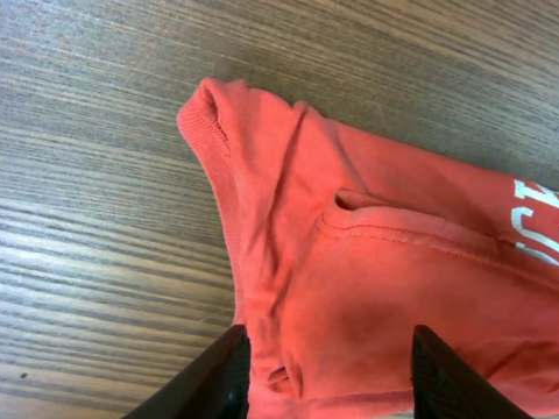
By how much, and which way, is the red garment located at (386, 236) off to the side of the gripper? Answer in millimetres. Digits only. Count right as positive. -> +26
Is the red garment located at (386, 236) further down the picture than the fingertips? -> no
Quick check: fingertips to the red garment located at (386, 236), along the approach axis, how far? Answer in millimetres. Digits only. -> 86
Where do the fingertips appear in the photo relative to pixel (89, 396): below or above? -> above
